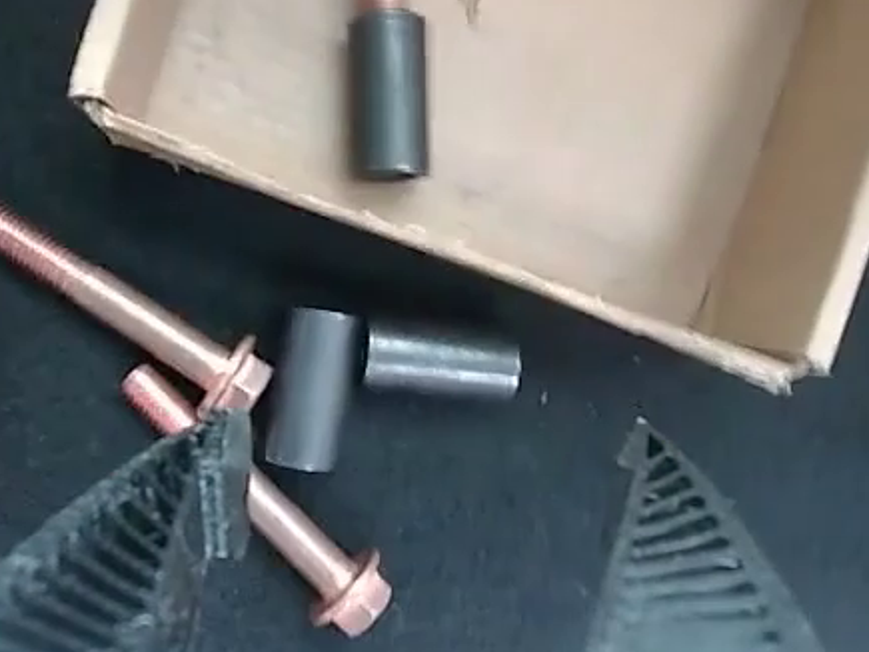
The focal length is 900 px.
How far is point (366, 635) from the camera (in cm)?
21.3
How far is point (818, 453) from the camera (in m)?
0.22
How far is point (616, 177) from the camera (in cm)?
21.1
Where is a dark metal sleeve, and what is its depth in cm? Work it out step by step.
Pixel: (322, 357)
Endpoints: (294, 469), (332, 312)
Span in the image = sqrt((332 - 294)**2 + (469 - 312)**2) = 162 px
Real span ~ 3.5 cm
Distance from the camera = focal length * real span / span in the image = 900 * 3.5 / 162 = 19.4 cm
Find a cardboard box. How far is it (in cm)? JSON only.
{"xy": [682, 21], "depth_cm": 21.0}
